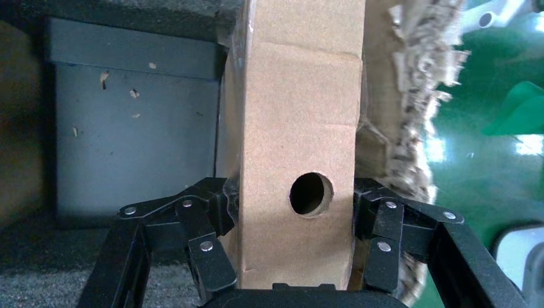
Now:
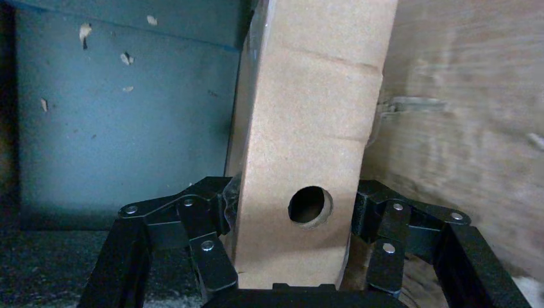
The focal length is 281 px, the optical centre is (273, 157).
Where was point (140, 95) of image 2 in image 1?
[145, 119]
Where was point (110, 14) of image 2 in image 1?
[121, 63]
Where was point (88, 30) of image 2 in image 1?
[106, 76]
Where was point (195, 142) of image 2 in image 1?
[189, 152]
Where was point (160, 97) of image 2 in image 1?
[160, 120]
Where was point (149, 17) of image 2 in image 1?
[150, 64]
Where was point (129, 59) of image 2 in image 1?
[136, 93]
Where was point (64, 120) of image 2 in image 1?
[89, 142]
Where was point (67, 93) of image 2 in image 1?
[92, 122]
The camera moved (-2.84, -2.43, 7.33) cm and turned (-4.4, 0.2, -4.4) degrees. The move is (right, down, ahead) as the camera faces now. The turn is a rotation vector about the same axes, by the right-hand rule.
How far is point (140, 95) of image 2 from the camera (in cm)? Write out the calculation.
Match in image 1: (145, 119)
Lens distortion: small
Corrected for the turn = (145, 119) rotated by (4.4, -0.2, 4.4) degrees = (146, 87)
Shift in y = 87 - 95 = -8 px, too small to triangulate
Estimated depth ≈ 23.7 cm
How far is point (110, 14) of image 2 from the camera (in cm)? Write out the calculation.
Match in image 1: (121, 63)
Lens distortion: small
Corrected for the turn = (121, 63) rotated by (4.4, -0.2, 4.4) degrees = (124, 26)
Shift in x = 124 - 110 = 14 px
Pixels from centre = 124 - 273 = -149 px
Depth = (focal length × move right - pixels from centre × move ahead) / shift = (281 × (-2.84) - (-149) × 7.33) / 14 = (-798.04 - (-1092.17)) / 14 = 294.13 / 14 = 21.0 cm
